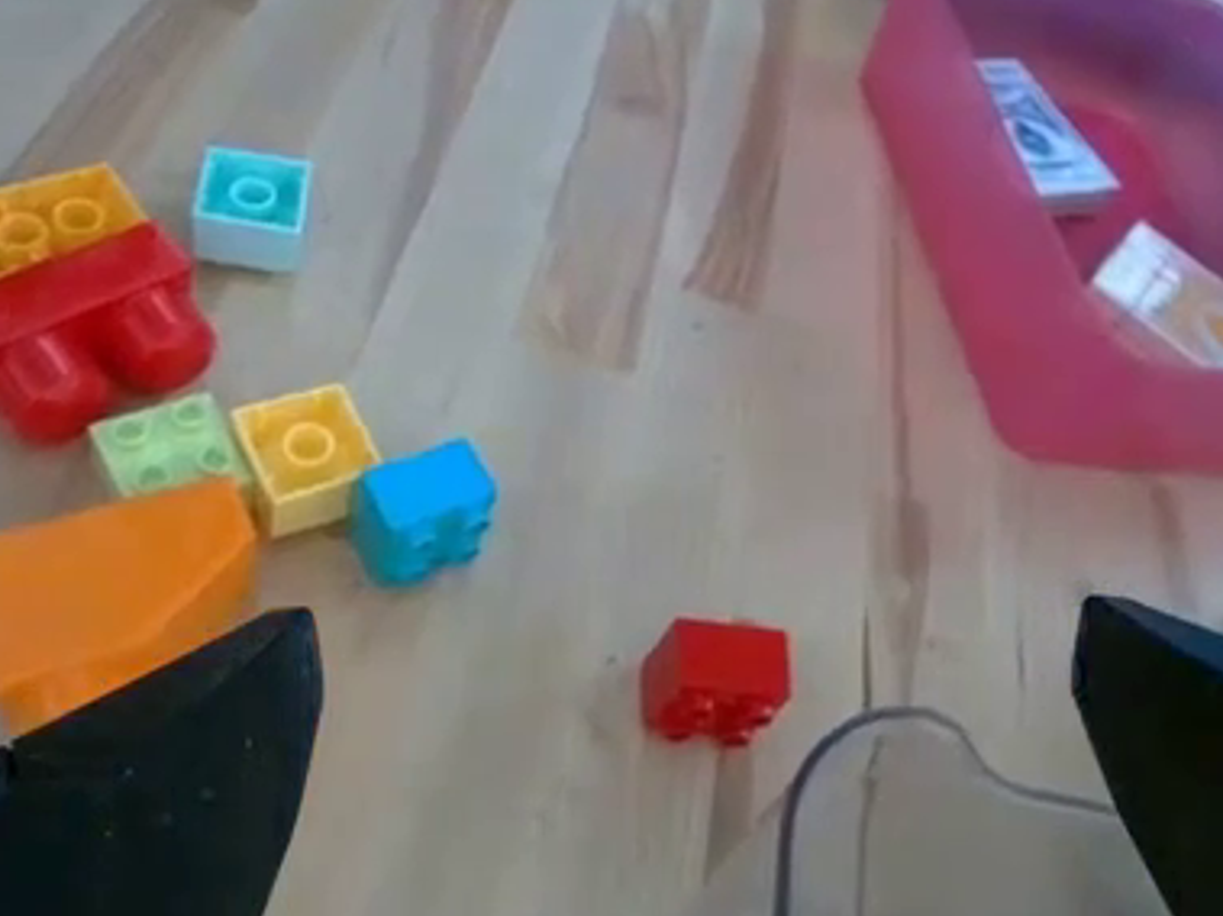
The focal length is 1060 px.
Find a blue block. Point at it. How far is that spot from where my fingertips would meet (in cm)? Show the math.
Where the fingertips would meet: pixel (728, 665), depth ≈ 10.9 cm
Blue block: pixel (424, 507), depth ≈ 27.2 cm
Forward = object depth - fingertip depth = 27.2 - 10.9 = 16.3 cm
Right of the fingertips ≈ -6.3 cm
Down from the fingertips ≈ -1.3 cm
Straight-line distance = √(forward² + right² + down²) = √(16.3² + (-6.3)² + (-1.3)²) = 17.5 cm
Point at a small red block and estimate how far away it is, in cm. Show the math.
Pixel: (717, 682)
Edges: (643, 674), (788, 692)
Apparent size = √((788 - 643)² + (692 - 674)²) = 146 px
Physical size ≈ 3.9 cm
Depth = focal length × physical size / apparent size = 1060 × 3.9 / 146 = 28.3 cm
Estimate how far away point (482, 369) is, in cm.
34.3
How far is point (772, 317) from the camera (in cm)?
39.6
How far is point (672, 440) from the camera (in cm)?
35.0
